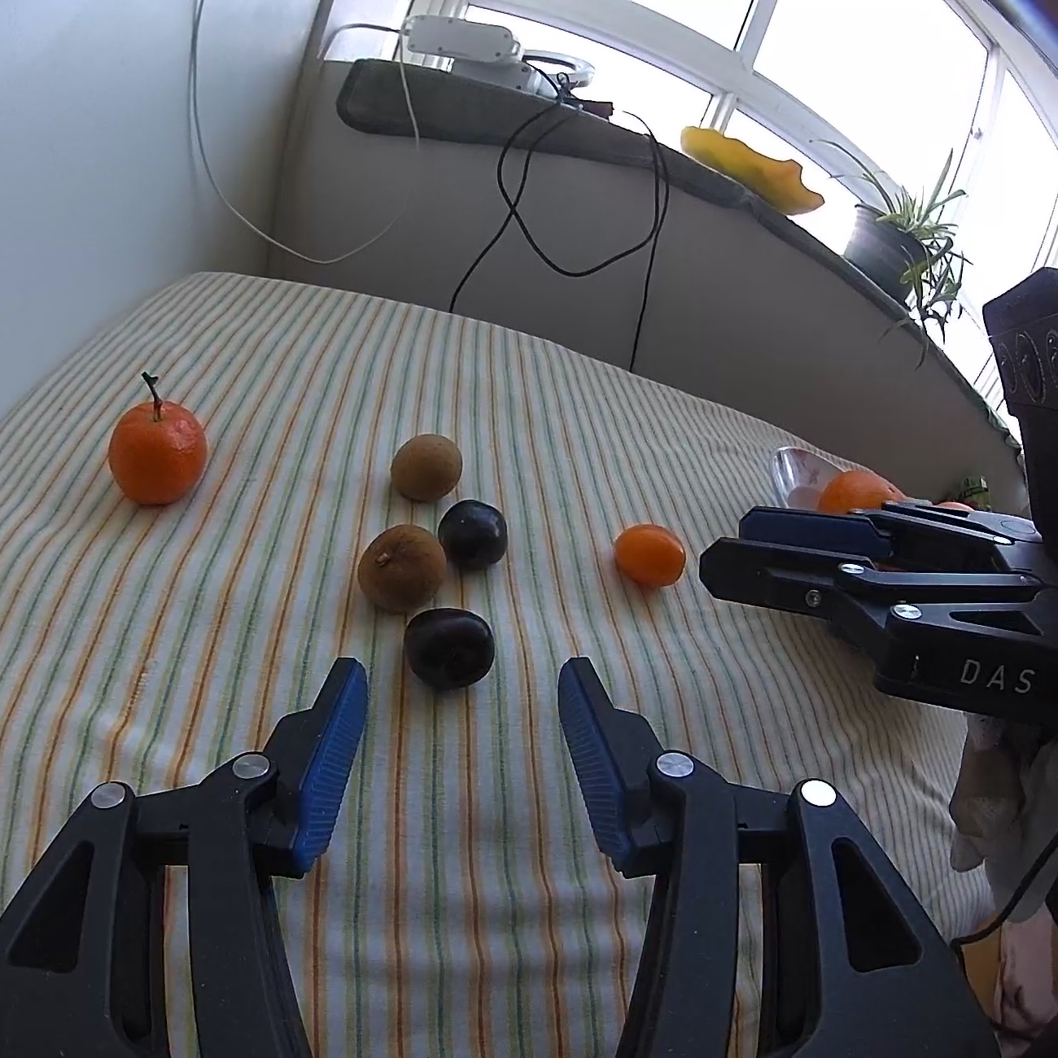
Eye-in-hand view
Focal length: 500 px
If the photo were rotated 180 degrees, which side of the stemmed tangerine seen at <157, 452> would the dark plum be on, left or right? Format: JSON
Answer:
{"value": "left"}
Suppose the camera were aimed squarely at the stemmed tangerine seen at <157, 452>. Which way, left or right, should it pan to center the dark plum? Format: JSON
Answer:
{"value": "right"}
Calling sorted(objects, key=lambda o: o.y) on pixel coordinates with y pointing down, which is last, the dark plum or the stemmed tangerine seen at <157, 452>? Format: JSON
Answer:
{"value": "the dark plum"}
